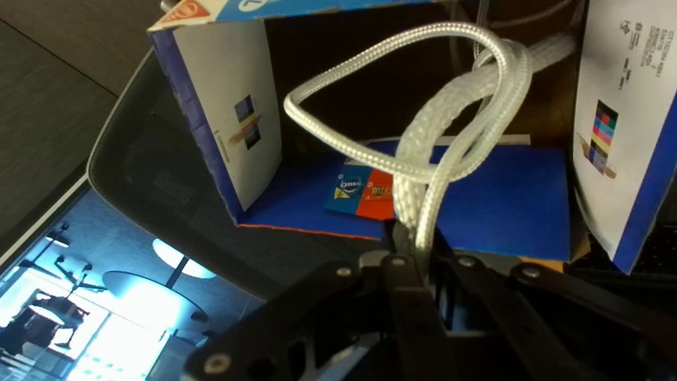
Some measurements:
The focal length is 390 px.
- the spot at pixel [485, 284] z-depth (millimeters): 110
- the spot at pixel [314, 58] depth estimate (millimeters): 286
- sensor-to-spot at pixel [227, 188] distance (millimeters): 285
